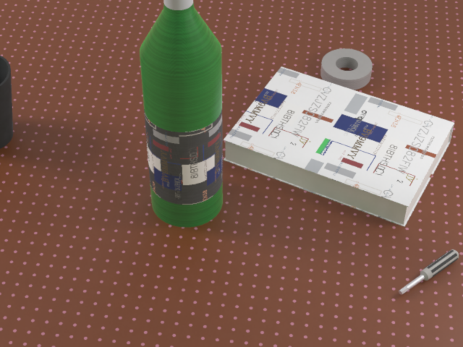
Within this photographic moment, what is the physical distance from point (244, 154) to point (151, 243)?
0.173 m

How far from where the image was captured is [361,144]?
120.7 centimetres

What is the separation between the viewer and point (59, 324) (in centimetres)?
105.1

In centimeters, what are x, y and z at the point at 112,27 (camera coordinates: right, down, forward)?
(-18.0, -22.0, 144.3)

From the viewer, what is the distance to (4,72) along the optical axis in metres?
1.227

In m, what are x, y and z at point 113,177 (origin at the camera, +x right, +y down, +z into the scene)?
(-0.150, 0.005, 1.215)

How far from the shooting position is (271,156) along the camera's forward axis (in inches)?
46.89

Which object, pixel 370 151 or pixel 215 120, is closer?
pixel 215 120

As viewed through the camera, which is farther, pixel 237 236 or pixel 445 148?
pixel 445 148

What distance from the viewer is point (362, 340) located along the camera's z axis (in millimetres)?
1037

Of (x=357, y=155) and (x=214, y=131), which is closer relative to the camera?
(x=214, y=131)

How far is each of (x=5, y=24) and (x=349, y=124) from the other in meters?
0.564

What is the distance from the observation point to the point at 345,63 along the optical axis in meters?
1.371

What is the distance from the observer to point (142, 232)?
1148mm

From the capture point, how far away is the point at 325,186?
118.0 cm

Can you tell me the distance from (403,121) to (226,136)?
0.233 meters

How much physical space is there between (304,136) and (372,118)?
0.097 m
